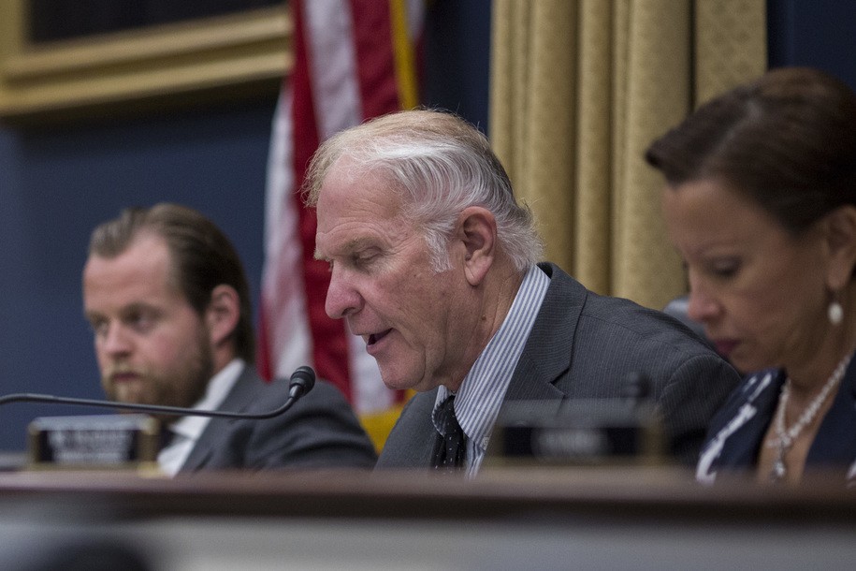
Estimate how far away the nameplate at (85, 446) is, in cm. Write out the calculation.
Endpoints: (28, 440), (159, 440)
Physical size ≈ 10.6 cm
Size in the image = 159 − 28 = 131 px
Focal length ≈ 3460 px
Depth = focal length × physical size / size in the image = 3460 × 10.6 / 131 = 280.0 cm
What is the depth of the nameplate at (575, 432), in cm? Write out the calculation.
Endpoints: (490, 433), (665, 432)
Physical size ≈ 12.4 cm
Size in the image = √((665 − 490)² + (433 − 432)²) = 175 px
Depth = focal length × physical size / size in the image = 3460 × 12.4 / 175 = 245.2 cm
